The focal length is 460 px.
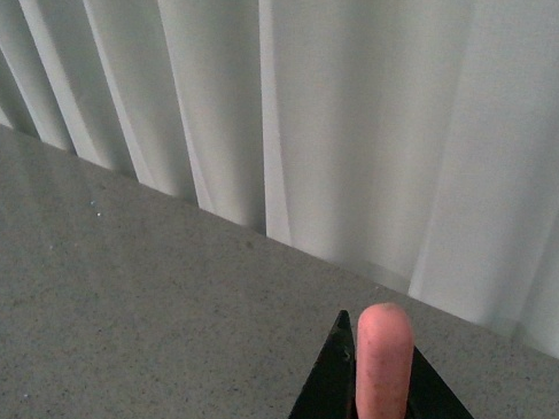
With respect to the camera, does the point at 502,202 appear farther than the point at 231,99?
No

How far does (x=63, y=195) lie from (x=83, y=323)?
27.7 centimetres

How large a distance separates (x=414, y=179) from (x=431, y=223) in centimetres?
5.0

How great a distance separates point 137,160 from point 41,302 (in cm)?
25.2

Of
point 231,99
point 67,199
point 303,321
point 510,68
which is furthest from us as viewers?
point 67,199

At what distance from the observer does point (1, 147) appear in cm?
85.2

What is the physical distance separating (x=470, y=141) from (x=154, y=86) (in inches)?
16.21

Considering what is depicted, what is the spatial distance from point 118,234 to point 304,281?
26.5cm

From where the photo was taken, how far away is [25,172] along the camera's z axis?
774mm

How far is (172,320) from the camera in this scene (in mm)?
497

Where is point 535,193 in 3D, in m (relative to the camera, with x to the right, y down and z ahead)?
(0.220, -0.014, 0.376)

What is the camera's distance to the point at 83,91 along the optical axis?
0.70 metres

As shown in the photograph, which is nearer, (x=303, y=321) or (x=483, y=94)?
(x=483, y=94)

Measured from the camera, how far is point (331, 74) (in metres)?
0.43

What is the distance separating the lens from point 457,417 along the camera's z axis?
0.07m

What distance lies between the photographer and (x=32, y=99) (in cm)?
79.6

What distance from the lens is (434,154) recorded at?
0.41 m

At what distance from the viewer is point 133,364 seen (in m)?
0.45

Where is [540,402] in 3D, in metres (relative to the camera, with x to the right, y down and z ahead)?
(0.237, 0.175, 0.391)

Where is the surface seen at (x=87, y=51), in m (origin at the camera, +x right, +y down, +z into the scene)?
(-0.260, -0.216, 0.646)

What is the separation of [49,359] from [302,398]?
1.554 ft

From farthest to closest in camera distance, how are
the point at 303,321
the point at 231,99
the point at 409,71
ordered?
the point at 231,99, the point at 303,321, the point at 409,71

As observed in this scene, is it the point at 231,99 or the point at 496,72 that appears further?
the point at 231,99
